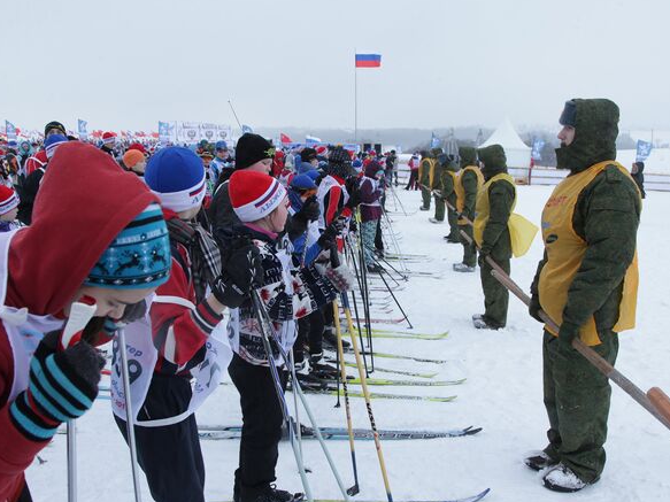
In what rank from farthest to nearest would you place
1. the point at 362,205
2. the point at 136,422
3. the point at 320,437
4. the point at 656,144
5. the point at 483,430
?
the point at 656,144, the point at 362,205, the point at 483,430, the point at 320,437, the point at 136,422

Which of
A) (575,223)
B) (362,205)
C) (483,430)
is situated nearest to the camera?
(575,223)

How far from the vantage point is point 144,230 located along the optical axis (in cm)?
123

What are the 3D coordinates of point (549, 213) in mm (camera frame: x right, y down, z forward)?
(1525, -267, 3587)

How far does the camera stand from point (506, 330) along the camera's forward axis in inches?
272

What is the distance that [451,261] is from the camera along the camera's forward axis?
11.4 meters

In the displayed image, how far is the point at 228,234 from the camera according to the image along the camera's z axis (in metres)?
2.68

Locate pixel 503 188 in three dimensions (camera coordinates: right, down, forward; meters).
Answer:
(2.29, -0.84, 6.85)

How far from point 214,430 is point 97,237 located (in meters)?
3.45

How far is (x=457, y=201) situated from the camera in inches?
428

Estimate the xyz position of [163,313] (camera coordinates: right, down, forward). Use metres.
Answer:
(-0.70, 0.25, 2.00)

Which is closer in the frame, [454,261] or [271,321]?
[271,321]

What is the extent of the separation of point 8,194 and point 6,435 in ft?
13.9

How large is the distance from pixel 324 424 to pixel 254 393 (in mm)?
1520

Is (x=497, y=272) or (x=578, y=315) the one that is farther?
(x=497, y=272)

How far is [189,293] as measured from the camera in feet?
7.30

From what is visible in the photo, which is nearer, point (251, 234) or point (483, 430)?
point (251, 234)

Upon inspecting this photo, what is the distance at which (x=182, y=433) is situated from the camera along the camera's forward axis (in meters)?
2.16

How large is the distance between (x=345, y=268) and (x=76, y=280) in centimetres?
202

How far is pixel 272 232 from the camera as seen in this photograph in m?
2.92

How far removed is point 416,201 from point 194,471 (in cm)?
2225

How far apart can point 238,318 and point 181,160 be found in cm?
102

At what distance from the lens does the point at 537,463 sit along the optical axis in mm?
3712
